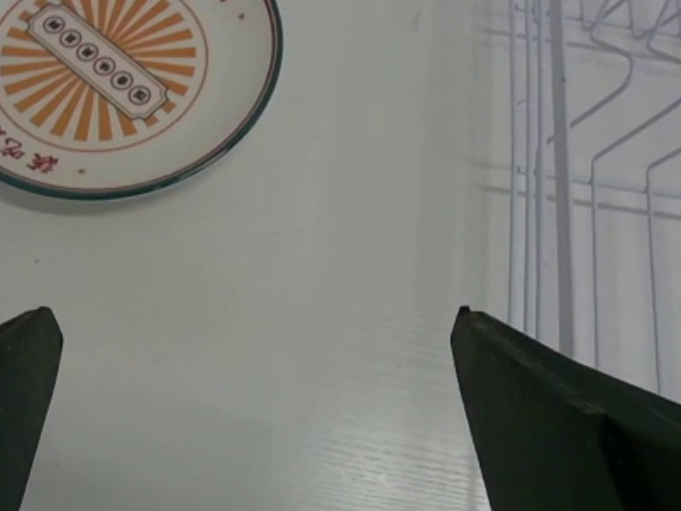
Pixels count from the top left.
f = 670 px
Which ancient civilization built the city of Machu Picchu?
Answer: The Inca built Machu Picchu.
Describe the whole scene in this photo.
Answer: A pale, smooth surface fills most of the view, with part of a decorated round plate at the top left. A white wire rack stands along the right side. Two dark gripper fingers reach in from the lower left and lower right, with nothing held between them.
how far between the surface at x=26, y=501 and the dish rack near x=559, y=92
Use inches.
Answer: 14.7
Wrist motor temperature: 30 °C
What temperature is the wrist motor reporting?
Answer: 30 °C
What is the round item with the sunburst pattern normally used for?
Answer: Serving or holding food
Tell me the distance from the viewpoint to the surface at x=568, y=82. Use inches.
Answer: 16.7
